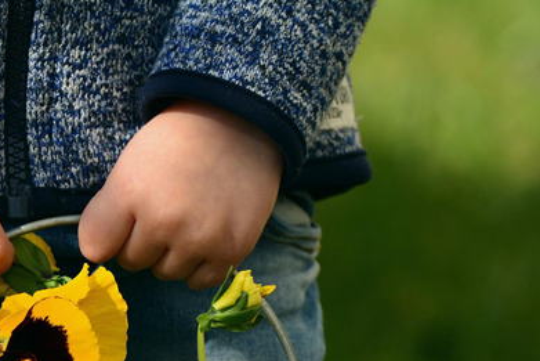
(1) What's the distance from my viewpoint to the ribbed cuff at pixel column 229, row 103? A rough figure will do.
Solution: About 56cm.
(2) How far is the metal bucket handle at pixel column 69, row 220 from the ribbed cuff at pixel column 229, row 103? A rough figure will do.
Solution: Estimated: 7cm.
